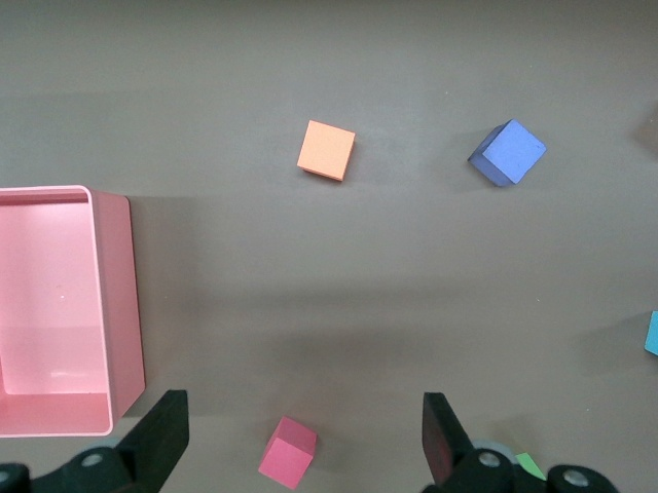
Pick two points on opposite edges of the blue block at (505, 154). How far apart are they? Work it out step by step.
Actual span ≈ 7.5 cm
Edge pixels: (487, 176), (528, 130)
Apparent span = sqrt((528 - 487)^2 + (176 - 130)^2) = 62 px
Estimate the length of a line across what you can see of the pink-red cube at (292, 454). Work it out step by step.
Actual span ≈ 6.3 cm
Edge pixels: (268, 442), (308, 463)
Apparent span = sqrt((308 - 268)^2 + (463 - 442)^2) = 45 px
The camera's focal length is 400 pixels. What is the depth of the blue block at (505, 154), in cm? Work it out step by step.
Depth = focal length * actual span / apparent span = 400 * 7.5 / 62 = 48.4 cm
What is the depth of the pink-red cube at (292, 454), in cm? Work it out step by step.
Depth = focal length * actual span / apparent span = 400 * 6.3 / 45 = 56.0 cm
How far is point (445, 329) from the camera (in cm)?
58.5
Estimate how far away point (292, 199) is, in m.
0.57
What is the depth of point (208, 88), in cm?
55.8
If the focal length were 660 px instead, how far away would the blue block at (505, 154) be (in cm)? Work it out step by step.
Depth = focal length * actual span / apparent span = 660 * 7.5 / 62 = 79.8 cm
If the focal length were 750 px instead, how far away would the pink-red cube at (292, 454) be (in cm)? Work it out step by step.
Depth = focal length * actual span / apparent span = 750 * 6.3 / 45 = 105.0 cm
